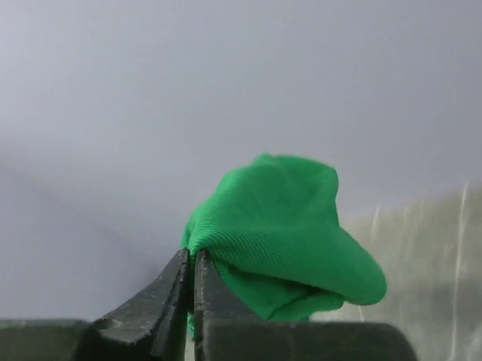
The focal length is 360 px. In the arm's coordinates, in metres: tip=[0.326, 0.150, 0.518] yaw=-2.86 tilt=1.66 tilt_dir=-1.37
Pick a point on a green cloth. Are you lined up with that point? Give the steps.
Green cloth: at (272, 234)
Where the gripper would land, going straight down: below the image
Gap right in the image ≈ 0.031 m
Gap up in the image ≈ 0.006 m
Image right, in the arm's axes = (cos(yaw), sin(yaw)) = (cos(-2.86), sin(-2.86)) = (-0.961, -0.278)
Image up, in the arm's axes = (-sin(yaw), cos(yaw)) = (0.278, -0.961)
Move = gap right * image right + gap up * image up = 0.031 * (-0.961, -0.278) + 0.006 * (0.278, -0.961) = (-0.028, -0.014) m
New position = tip + move = (0.326, 0.150) + (-0.028, -0.014) = (0.298, 0.136) m
Length of the move = sqrt((-0.028)^2 + (-0.014)^2) = 0.031 m
Lined up (within 0.02 m)? 0.031 >= 0.02, so no
